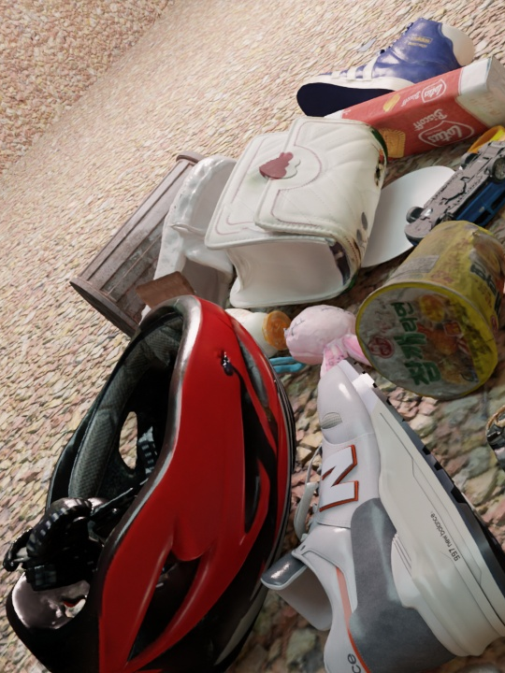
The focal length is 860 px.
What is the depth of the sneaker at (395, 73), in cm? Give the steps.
Edges: (296, 96), (467, 34)
True span across the line of sight ≈ 21.0 cm
Apparent span = √((467 - 296)² + (96 - 34)²) = 182 px
Distance = focal length × true span / apparent span = 860 × 21.0 / 182 = 99.2 cm
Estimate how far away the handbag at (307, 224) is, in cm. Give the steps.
Edges: (298, 118), (297, 304)
True span across the line of sight ≈ 17.8 cm
Apparent span = √((298 - 297)² + (304 - 118)²) = 186 px
Distance = focal length × true span / apparent span = 860 × 17.8 / 186 = 82.3 cm
